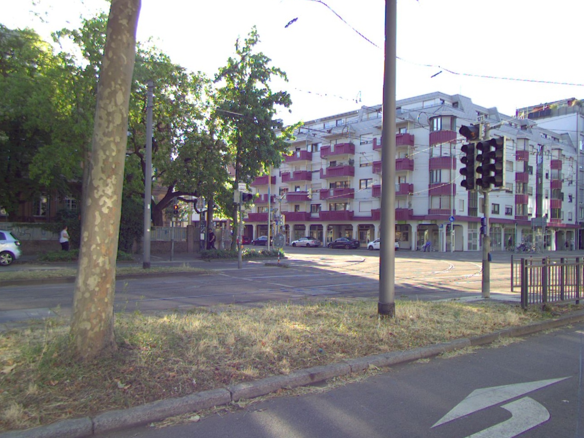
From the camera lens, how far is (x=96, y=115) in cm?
408

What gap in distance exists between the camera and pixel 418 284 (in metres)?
13.7

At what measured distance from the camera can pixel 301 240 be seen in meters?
60.3

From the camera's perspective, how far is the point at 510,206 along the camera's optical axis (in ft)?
198

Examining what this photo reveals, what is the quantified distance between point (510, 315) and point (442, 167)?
44628mm

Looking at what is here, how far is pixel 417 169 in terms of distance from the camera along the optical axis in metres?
51.9

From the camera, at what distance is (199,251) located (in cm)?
2651

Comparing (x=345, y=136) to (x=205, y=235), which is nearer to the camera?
(x=205, y=235)

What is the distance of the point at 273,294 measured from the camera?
10708 mm

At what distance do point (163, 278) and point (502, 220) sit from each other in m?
55.0

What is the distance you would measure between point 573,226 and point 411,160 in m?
37.4

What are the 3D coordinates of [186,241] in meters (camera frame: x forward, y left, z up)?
(30.01, 7.35, -1.51)

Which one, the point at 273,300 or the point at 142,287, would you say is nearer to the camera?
the point at 273,300

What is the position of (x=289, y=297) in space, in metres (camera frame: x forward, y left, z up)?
(9.09, 0.05, -1.56)

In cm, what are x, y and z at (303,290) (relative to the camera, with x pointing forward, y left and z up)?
(1142, -27, -179)

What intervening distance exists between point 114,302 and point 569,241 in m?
79.6

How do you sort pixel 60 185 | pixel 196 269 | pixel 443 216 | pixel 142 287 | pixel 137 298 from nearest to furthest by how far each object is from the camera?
pixel 137 298 < pixel 142 287 < pixel 196 269 < pixel 60 185 < pixel 443 216

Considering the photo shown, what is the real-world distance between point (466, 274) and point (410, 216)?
118 ft

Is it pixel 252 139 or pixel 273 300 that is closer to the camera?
pixel 273 300

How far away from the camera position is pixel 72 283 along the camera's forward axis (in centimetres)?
400

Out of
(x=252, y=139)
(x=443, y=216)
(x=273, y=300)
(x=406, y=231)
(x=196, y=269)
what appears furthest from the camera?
(x=406, y=231)

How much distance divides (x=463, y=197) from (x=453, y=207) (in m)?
2.39

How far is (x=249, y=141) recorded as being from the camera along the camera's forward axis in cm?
2758
